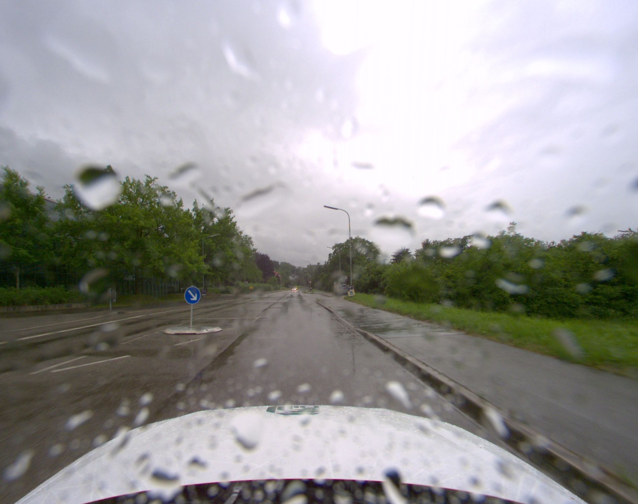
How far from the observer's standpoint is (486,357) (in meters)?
5.87

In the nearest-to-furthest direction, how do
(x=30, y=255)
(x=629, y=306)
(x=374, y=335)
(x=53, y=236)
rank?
(x=374, y=335)
(x=30, y=255)
(x=53, y=236)
(x=629, y=306)

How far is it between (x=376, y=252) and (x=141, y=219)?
170 feet

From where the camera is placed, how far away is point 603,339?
5879 millimetres

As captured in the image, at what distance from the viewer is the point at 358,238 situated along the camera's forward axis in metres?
75.2

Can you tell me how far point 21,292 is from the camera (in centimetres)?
1982

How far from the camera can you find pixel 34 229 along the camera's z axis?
2023 cm

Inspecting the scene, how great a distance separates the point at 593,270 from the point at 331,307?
2280 centimetres

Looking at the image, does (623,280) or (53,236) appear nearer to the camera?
(53,236)

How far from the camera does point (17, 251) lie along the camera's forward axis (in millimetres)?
19181

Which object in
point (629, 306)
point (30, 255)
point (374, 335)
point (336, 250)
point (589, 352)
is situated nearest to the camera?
point (589, 352)

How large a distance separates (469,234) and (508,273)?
4218 centimetres

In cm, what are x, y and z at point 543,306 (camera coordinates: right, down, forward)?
(1717, 428, 2648)

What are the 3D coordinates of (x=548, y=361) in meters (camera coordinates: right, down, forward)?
(3.70, 1.78, 5.48)

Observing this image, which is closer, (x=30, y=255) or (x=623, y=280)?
(x=30, y=255)

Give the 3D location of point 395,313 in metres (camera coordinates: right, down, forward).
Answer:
(3.23, 2.67, 14.19)

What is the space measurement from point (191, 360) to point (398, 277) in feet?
87.8

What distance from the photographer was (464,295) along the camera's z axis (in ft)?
87.6

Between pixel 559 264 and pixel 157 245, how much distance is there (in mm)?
31654

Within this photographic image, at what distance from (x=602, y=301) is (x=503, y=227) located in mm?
8912

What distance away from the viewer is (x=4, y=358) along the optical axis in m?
6.12

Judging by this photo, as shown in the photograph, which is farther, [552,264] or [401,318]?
[552,264]

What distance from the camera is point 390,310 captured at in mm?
15308
